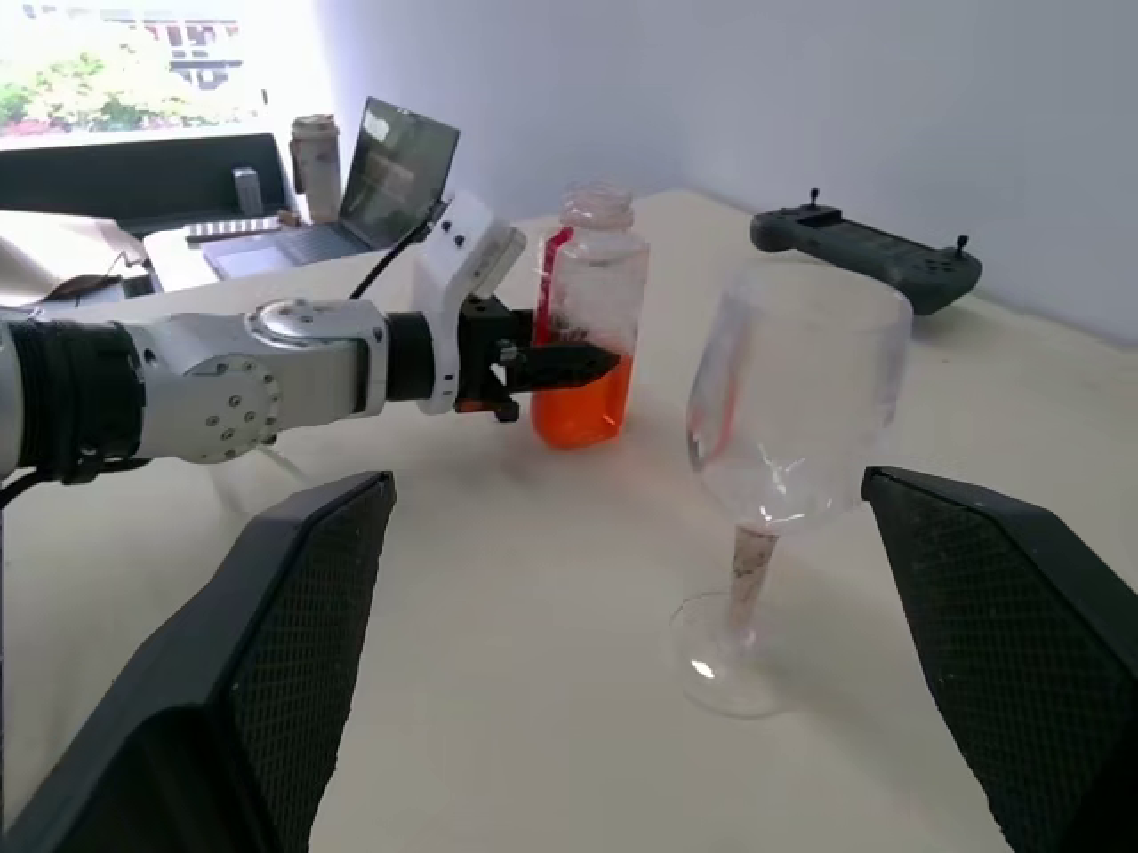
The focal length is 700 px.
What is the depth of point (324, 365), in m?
0.338
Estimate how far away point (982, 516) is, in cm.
7.7
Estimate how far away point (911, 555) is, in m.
0.092
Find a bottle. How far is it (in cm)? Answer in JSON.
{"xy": [594, 262], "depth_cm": 36.6}
